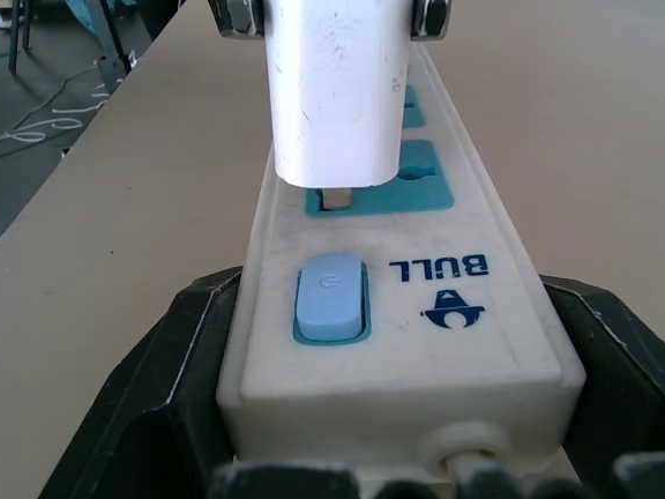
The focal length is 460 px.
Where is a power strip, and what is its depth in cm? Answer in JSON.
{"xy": [464, 367], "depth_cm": 6.7}
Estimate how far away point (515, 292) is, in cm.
7.6
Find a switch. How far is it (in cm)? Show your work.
Pixel: (328, 310)
Endpoints: (297, 298), (363, 298)
Size in pixels = 363 - 297 = 66 px
Actual size ~ 1.1 cm
Distance from the camera = focal length * actual size / size in pixels = 460 * 1.1 / 66 = 7.7 cm
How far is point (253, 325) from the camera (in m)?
0.07
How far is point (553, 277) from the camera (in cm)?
9.0
